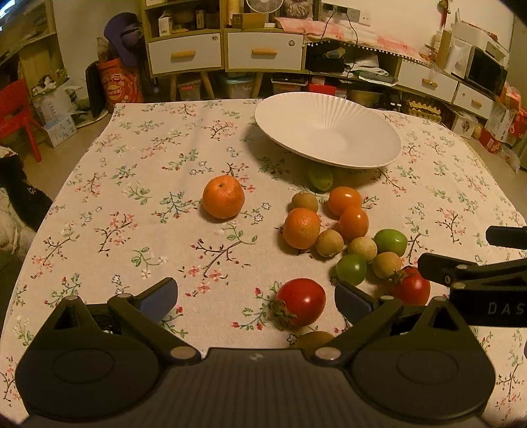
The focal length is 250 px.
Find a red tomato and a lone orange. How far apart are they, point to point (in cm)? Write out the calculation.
Red tomato: at (301, 301), depth ≈ 16.5 cm
Lone orange: at (223, 197), depth ≈ 22.7 cm
Offset in the image plane ≈ 10.2 cm
Depth offset = 22.7 - 16.5 = 6.2 cm
Distance = sqrt(offset in the image plane^2 + depth offset^2) = sqrt(10.2^2 + 6.2^2) = 11.9 cm
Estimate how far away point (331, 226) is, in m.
0.244
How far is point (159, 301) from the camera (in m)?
0.121
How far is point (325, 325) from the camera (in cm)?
18.0
